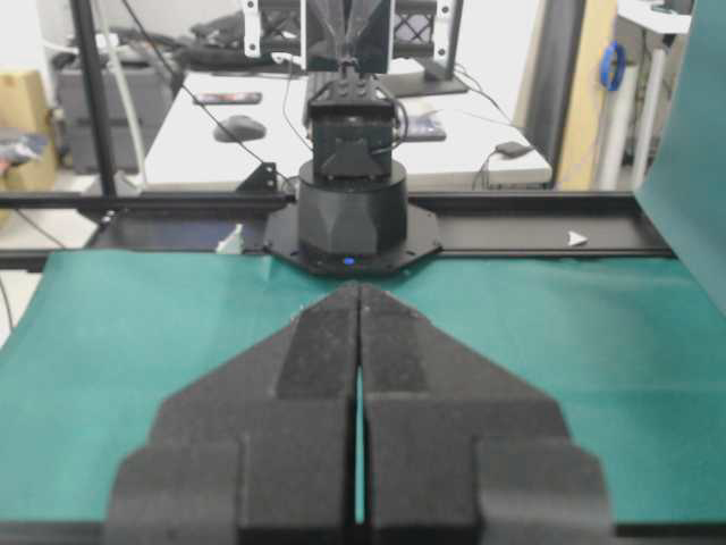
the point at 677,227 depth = 81.3 cm
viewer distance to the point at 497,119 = 133.1 cm
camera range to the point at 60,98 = 322.8 cm
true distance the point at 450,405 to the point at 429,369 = 1.2 cm
